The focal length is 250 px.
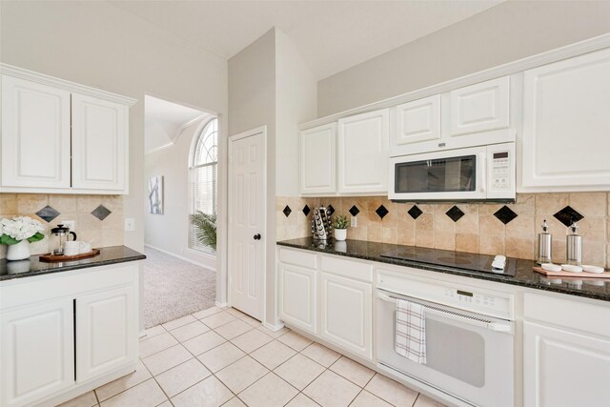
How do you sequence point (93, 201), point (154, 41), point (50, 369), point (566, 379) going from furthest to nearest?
point (154, 41) → point (93, 201) → point (50, 369) → point (566, 379)

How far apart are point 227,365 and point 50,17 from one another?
319 cm

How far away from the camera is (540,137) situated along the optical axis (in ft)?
5.07

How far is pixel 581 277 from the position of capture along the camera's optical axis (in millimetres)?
1403

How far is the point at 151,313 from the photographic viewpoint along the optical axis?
2.98 meters

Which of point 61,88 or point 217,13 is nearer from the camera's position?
point 61,88

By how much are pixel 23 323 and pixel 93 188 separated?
3.25 ft

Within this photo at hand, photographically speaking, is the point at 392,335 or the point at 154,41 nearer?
the point at 392,335

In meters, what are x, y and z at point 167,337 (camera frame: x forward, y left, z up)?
(2.49, 1.36, -1.33)

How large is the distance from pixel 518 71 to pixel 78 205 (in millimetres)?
3470

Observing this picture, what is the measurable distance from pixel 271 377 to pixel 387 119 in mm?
2297

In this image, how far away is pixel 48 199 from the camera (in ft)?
6.63

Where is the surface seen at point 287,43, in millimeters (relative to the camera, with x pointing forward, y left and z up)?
(2809, 197, 1789)

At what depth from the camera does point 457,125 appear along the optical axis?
1816 mm

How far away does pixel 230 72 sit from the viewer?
3.24m

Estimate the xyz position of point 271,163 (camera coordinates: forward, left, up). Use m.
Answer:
(2.68, 0.36, 0.43)

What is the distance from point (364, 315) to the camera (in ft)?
6.58

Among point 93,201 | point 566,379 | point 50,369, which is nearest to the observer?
point 566,379

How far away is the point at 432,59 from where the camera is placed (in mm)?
2340

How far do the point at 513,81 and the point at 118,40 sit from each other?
3.32 metres

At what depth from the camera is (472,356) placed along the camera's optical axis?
1.51 m

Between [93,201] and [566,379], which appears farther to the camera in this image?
[93,201]

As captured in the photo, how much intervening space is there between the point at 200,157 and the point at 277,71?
3.31m
